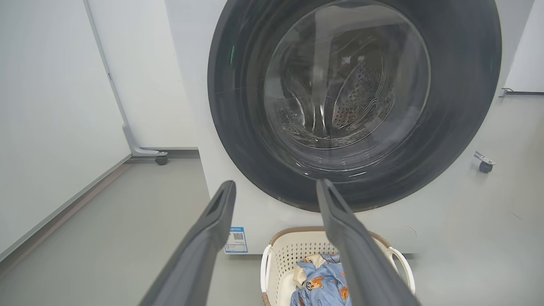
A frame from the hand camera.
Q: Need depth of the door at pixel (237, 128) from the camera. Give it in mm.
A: 404 millimeters
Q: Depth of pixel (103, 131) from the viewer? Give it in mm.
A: 912 millimeters
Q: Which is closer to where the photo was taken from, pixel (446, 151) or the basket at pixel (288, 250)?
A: Pixel (446, 151)
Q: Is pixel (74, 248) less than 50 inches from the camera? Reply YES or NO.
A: YES
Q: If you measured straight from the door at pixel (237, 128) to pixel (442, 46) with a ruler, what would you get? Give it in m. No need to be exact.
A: 0.37 meters
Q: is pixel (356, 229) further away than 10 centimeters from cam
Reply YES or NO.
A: NO
